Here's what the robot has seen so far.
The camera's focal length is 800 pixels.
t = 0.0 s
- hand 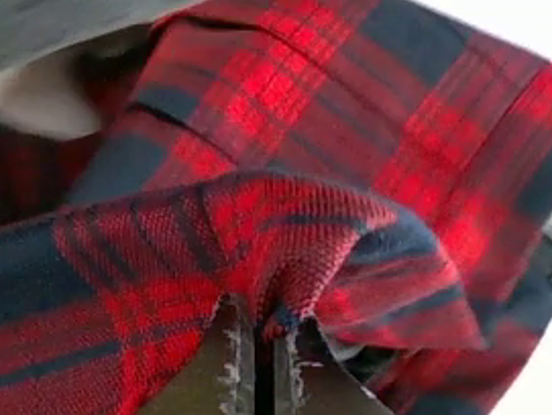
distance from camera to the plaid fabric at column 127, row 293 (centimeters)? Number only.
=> 16.3
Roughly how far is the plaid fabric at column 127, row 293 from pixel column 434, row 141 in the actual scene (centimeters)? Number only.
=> 18.9
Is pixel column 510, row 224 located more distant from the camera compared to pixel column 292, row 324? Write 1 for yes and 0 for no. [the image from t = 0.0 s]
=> 1
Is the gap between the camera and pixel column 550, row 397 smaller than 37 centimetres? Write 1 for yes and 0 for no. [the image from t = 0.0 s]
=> 0
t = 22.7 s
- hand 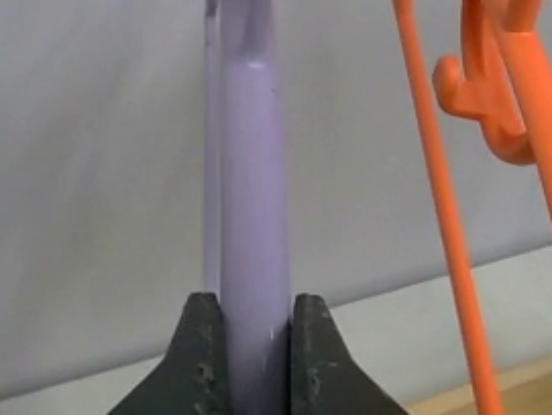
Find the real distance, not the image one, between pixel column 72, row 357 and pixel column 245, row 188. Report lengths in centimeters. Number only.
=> 55.2
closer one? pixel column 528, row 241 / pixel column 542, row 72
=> pixel column 542, row 72
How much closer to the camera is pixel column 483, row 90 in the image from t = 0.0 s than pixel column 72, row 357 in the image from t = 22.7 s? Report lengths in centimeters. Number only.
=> 33.3
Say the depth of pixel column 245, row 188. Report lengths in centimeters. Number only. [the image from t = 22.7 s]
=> 14.6
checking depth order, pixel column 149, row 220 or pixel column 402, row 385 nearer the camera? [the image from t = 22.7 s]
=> pixel column 149, row 220
